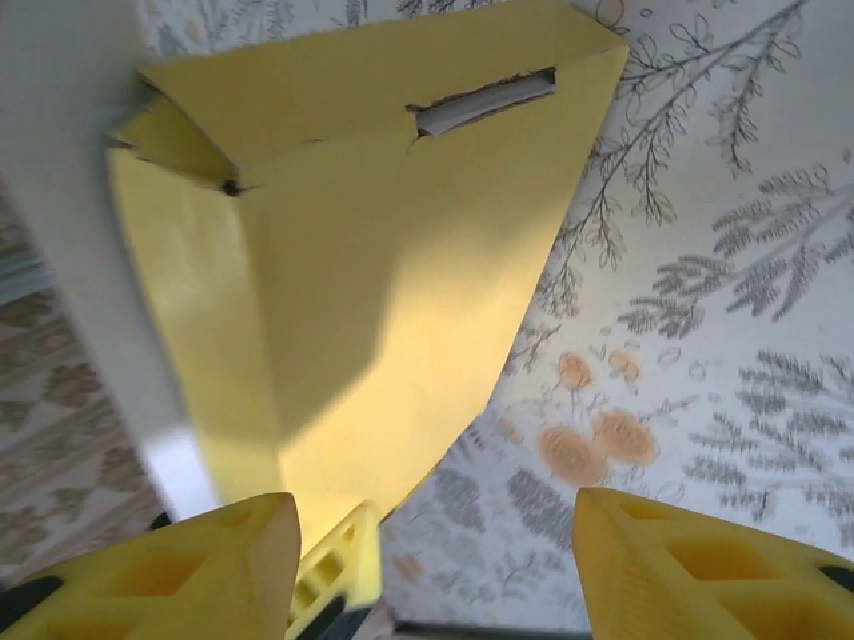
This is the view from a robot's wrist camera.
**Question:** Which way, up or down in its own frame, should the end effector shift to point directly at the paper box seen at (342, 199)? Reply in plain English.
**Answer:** In the tool frame, the vertical direction toward the paper box seen at (342, 199) is up.

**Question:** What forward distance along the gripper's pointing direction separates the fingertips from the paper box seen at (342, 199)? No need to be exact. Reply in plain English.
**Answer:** The forward distance from the fingertips along the gripper's pointing direction to the paper box seen at (342, 199) is 3 centimetres.

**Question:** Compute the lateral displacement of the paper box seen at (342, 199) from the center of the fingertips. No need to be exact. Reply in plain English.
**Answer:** To be in line with the paper box seen at (342, 199), the fingertips should slide 2 centimetres to the left.

